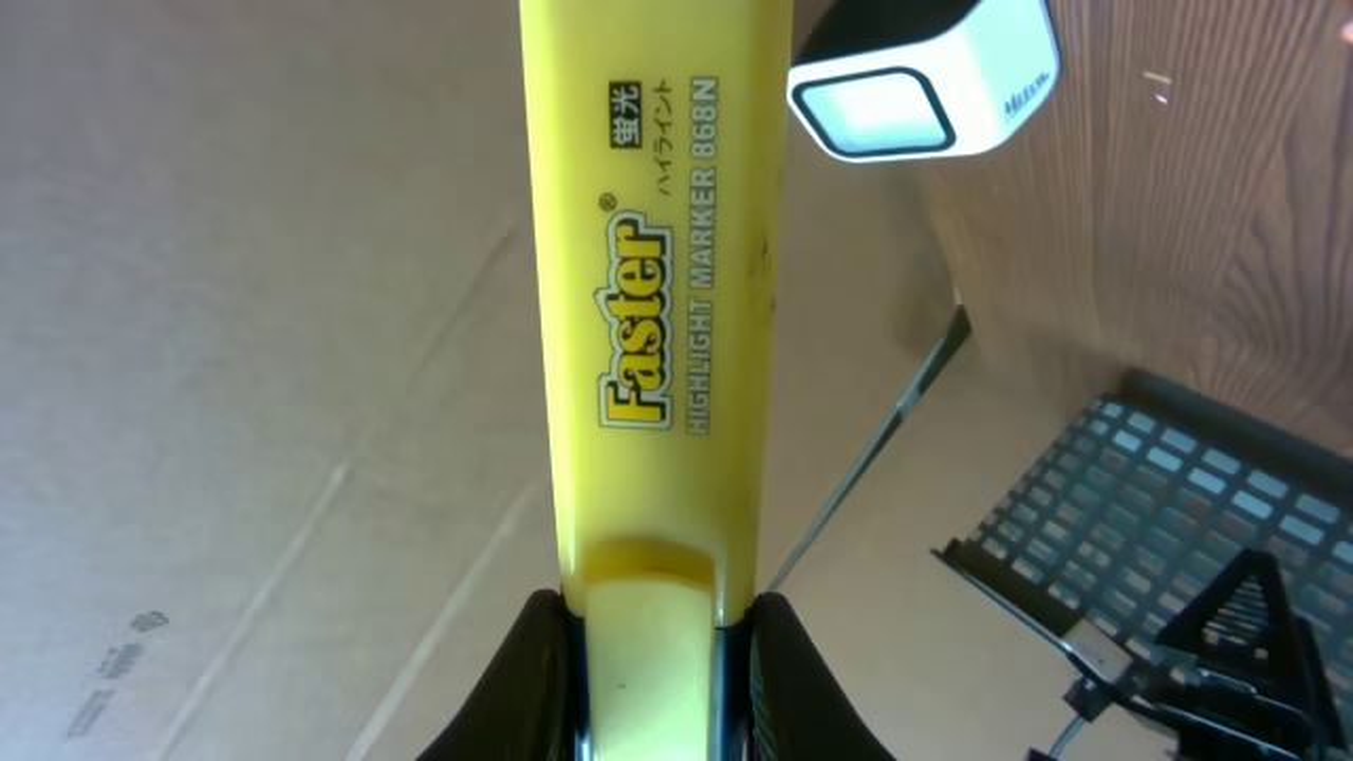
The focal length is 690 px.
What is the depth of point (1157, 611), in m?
0.601
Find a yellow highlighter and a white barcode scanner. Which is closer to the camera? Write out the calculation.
Yellow highlighter: at (656, 72), depth ≈ 6.1 cm
White barcode scanner: at (922, 75), depth ≈ 36.1 cm
Compare the depths: 6.1 < 36.1
Closer: yellow highlighter
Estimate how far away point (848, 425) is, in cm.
90.4
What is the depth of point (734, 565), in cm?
8.0
